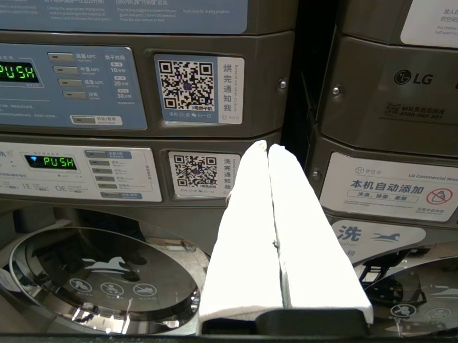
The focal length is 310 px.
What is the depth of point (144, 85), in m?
0.359
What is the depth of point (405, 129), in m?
0.374
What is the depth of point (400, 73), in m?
0.331
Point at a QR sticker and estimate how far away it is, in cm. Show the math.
Location: (186, 75)
Edge pixels: (161, 84), (213, 86)
Size in the image = √((213 - 161)² + (86 - 84)²) = 52 px
Actual size ≈ 6.0 cm
Depth = focal length · actual size / size in the image = 310 · 6.0 / 52 = 35.8 cm
